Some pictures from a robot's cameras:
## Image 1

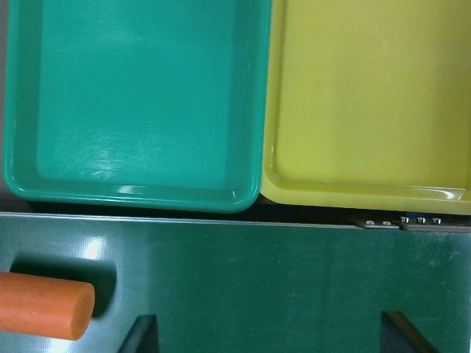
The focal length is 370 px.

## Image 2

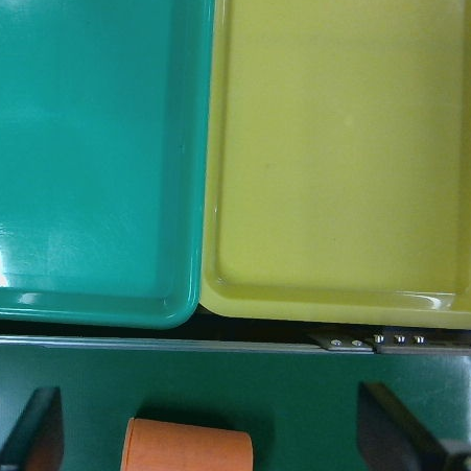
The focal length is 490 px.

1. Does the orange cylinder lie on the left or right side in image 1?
Left.
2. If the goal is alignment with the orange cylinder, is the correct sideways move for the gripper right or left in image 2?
Left.
